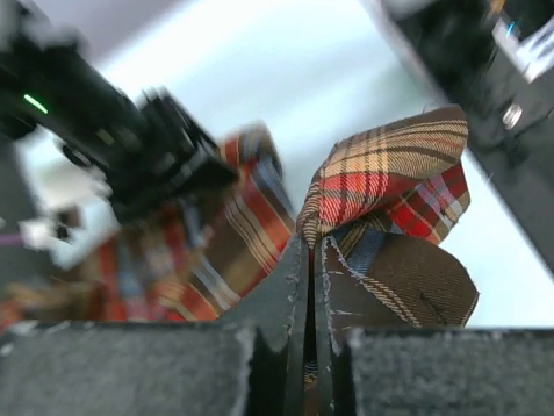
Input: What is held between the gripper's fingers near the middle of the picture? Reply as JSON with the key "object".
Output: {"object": "plaid cloth"}
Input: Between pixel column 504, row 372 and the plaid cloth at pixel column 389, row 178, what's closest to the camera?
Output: pixel column 504, row 372
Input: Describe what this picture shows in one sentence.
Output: A gripper at the bottom of the view pinches a bunched piece of plaid cloth above a white surface, while a blurry black device, possibly another gripper, is near more plaid fabric on the left.
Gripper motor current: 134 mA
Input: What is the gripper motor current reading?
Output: 134 mA
